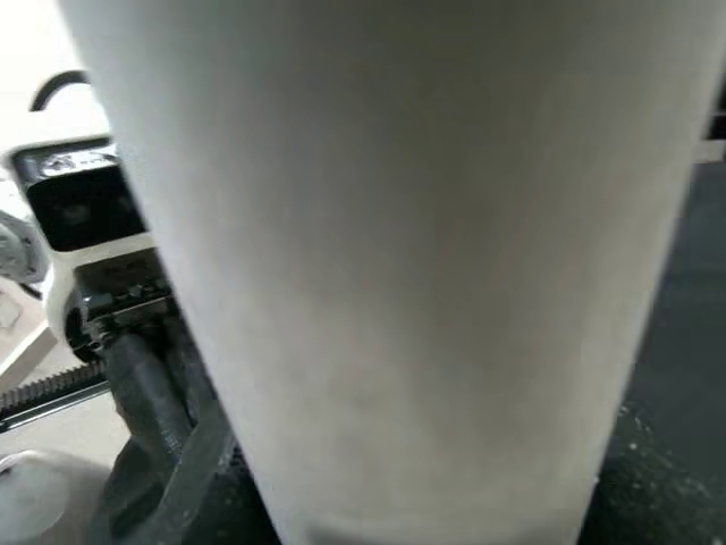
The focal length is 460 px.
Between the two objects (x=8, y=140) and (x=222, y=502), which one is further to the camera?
(x=8, y=140)

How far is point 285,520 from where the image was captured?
6.2cm

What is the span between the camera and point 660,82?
38 mm

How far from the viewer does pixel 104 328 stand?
15.6 centimetres

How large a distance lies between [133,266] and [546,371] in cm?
15.2

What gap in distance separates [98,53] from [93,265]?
0.448 ft

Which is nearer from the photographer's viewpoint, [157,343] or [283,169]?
[283,169]

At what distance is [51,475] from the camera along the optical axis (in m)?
0.282

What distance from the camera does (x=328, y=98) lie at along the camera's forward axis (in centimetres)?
3.6

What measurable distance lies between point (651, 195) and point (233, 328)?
45 mm

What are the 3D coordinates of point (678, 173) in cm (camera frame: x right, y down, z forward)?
(3.1, -0.9, 4.5)

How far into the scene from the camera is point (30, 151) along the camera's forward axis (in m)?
0.133

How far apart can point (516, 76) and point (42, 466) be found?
353 millimetres

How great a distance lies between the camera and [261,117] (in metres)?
0.037

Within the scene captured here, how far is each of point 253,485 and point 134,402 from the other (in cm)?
9.5

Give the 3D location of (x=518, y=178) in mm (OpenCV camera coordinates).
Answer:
(13, -7, 38)

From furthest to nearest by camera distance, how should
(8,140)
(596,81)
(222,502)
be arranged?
(8,140), (222,502), (596,81)

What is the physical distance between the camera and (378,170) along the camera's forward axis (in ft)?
0.125

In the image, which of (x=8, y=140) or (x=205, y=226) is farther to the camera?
(x=8, y=140)

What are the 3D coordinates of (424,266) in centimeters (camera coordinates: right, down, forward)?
(0.5, 0.0, 4.1)

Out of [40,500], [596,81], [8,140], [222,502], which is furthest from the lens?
[40,500]

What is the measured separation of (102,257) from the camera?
157mm
